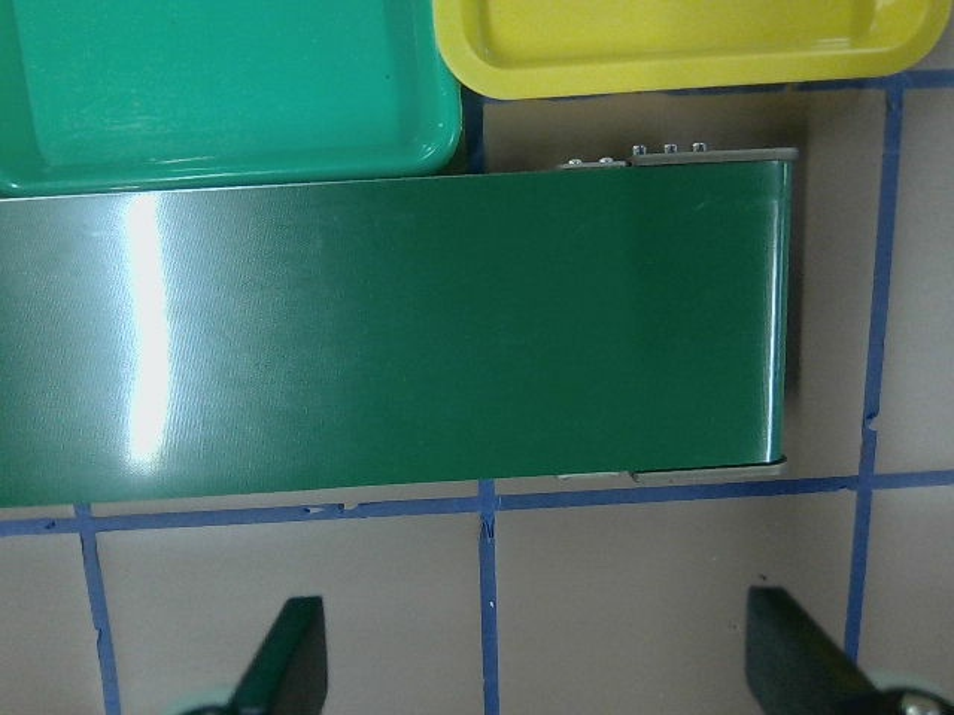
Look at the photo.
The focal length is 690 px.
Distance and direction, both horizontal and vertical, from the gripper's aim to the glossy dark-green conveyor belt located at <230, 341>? Left 5.2 in, up 1.8 in
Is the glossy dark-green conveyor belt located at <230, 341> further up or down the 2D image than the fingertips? Up
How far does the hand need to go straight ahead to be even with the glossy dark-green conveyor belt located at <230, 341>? 7.0 in
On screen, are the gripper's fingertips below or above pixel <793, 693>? Above
